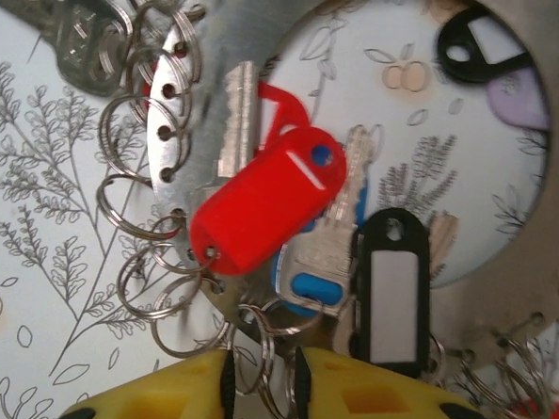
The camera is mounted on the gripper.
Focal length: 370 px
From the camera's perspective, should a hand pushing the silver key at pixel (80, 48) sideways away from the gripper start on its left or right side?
right

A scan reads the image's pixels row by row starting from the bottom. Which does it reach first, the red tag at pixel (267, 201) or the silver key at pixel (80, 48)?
the red tag

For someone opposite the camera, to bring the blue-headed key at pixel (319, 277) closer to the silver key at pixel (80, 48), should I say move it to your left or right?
right

